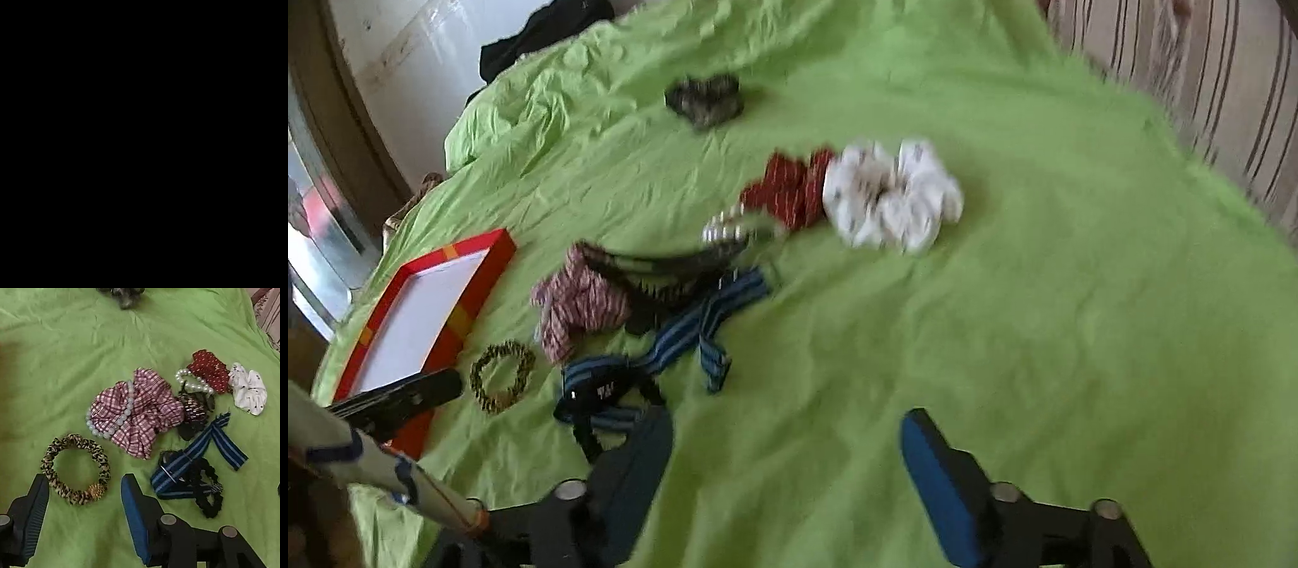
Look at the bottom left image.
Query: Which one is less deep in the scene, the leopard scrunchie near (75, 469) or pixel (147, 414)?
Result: the leopard scrunchie near (75, 469)
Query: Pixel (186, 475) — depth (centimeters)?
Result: 19.0 cm
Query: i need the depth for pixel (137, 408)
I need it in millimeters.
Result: 196 mm
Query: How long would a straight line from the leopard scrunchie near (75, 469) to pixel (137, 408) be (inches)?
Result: 3.1 in
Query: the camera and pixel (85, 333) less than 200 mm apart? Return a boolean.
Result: false
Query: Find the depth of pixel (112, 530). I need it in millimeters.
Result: 143 mm
